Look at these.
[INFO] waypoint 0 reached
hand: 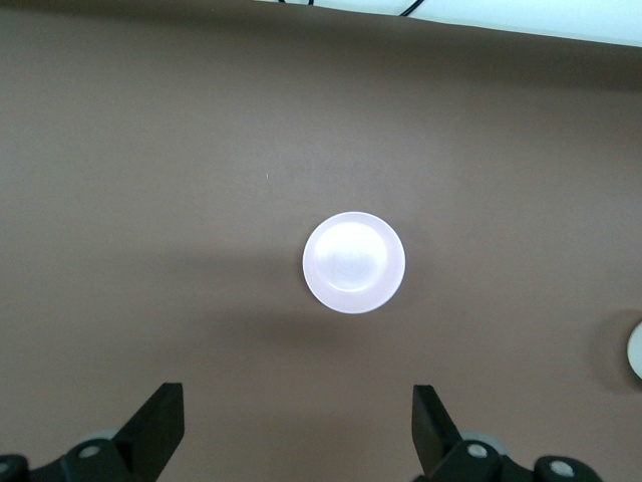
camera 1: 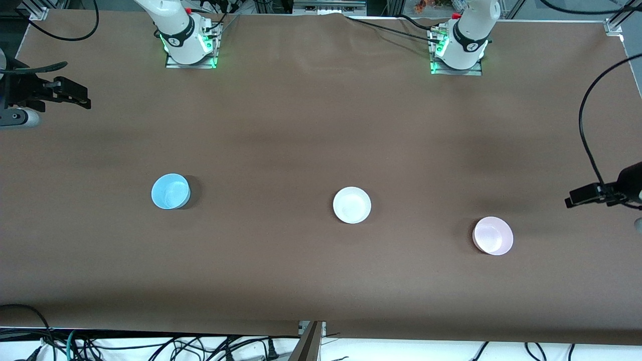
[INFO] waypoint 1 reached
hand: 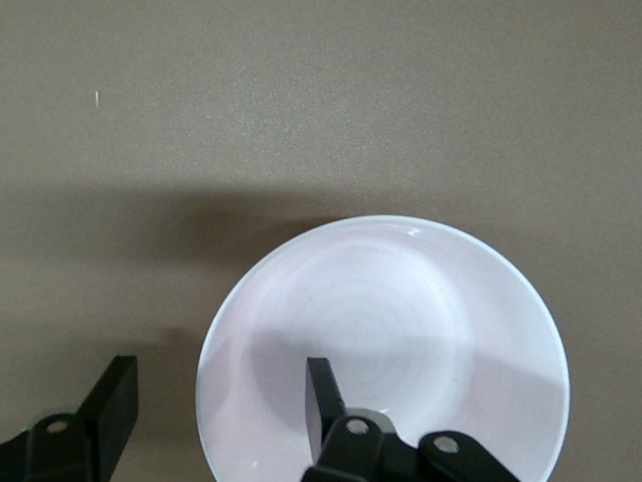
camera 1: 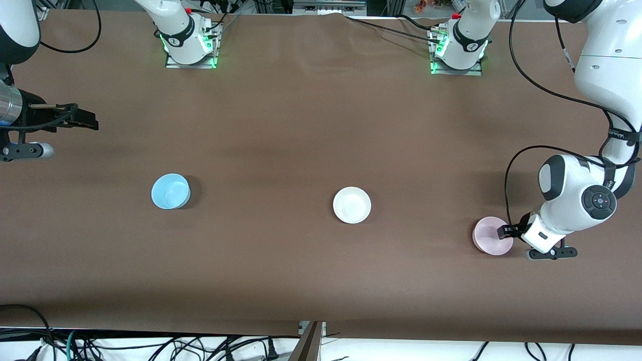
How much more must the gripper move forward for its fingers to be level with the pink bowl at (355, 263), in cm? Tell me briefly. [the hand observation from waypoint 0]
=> 33.3 cm forward.
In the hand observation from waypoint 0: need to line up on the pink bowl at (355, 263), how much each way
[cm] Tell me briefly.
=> The move is 5.0 cm right and 1.0 cm up.
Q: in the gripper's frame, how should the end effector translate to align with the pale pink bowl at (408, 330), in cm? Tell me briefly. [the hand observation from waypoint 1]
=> 7.4 cm right and 0.6 cm up, then it's aligned.
